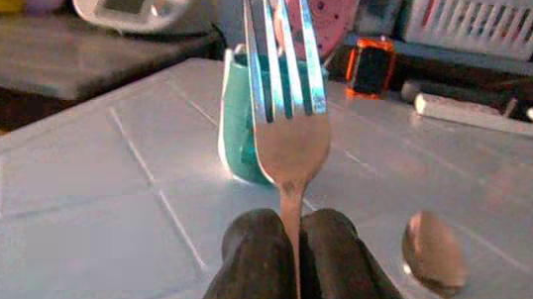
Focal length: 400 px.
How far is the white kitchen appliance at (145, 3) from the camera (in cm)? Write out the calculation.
True size ≈ 30.0 cm
Edges: (73, 3), (214, 3)
Apparent size = 214 − 73 = 141 px
Depth = focal length × true size ÷ apparent size = 400 × 30.0 ÷ 141 = 85.1 cm
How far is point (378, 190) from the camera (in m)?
0.337
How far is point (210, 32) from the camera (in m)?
0.975
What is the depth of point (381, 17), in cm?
69.6
